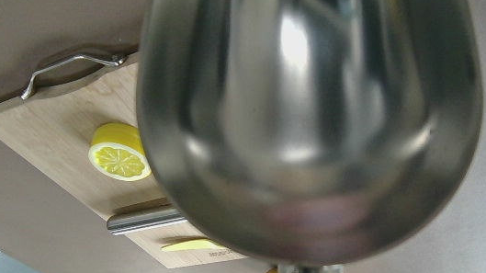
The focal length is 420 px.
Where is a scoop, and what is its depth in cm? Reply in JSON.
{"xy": [309, 106], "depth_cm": 9.9}
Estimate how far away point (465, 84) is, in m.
0.112
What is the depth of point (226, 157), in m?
0.106
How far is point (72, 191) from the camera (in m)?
0.489
